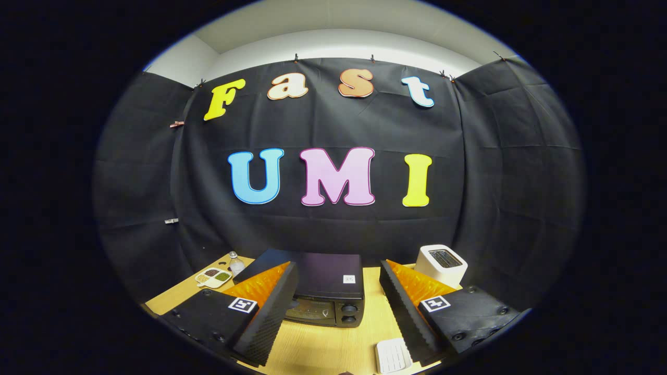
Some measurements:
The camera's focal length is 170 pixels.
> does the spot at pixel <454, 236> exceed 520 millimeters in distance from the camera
yes
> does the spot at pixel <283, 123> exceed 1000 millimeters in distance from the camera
no
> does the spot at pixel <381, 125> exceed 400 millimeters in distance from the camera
yes
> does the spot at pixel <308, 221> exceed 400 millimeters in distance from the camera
yes
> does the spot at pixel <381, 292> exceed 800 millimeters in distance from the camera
no
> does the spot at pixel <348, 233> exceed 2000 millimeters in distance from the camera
no
